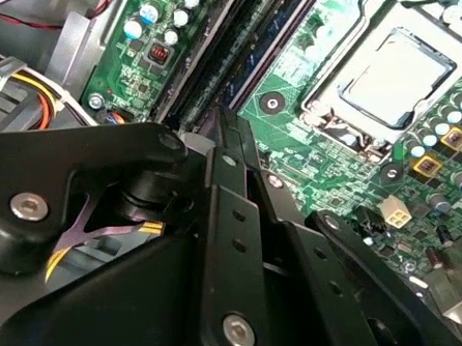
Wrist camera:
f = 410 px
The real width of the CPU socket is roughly 2.1 in.
